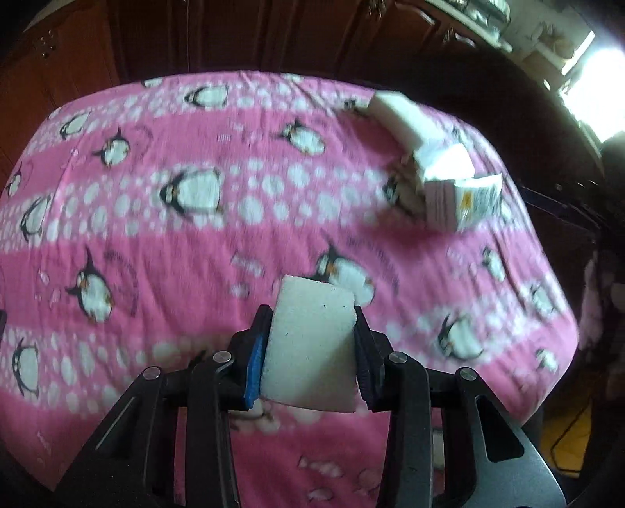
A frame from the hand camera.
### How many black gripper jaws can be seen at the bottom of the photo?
There are two black gripper jaws.

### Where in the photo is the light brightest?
The light is brightest at the upper right, where there is a washed-out white glare.

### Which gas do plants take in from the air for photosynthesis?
Carbon dioxide

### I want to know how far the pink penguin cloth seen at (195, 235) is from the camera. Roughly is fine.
Around 0.16 meters.

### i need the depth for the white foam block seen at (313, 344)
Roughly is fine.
Around 0.09 meters.

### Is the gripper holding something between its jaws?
Yes, it is.

